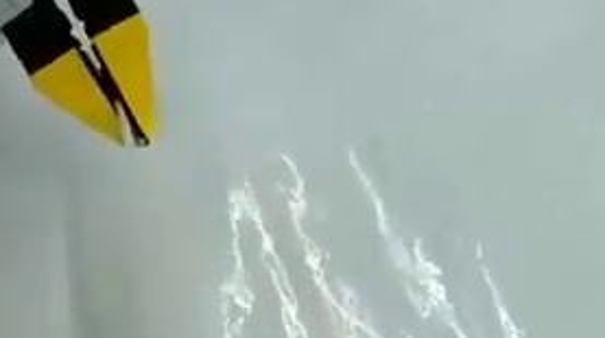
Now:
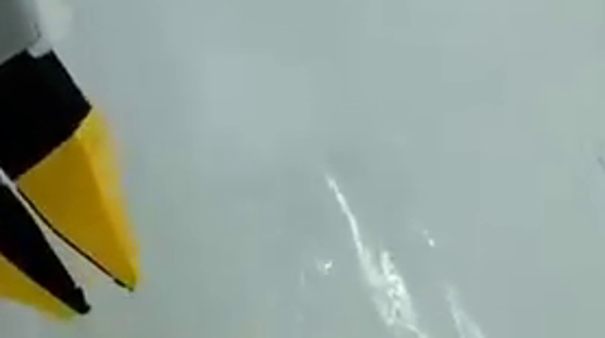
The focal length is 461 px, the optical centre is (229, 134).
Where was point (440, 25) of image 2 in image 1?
[485, 12]
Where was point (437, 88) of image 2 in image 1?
[486, 62]
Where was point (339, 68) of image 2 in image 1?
[393, 42]
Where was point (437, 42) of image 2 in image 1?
[484, 26]
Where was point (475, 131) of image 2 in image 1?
[524, 100]
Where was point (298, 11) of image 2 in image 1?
out of view
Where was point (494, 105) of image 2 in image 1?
[541, 80]
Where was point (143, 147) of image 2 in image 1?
[209, 98]
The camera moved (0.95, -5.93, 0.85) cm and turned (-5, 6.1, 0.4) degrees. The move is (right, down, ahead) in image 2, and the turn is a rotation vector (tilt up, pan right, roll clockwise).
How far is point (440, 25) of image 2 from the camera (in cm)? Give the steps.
Same point in image 1: (485, 12)
Lens distortion: too large to triangulate
Depth by eye ~ 44.8 cm
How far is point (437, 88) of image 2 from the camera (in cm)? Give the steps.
Same point in image 1: (486, 62)
Lens distortion: too large to triangulate
Depth by eye ~ 38.0 cm
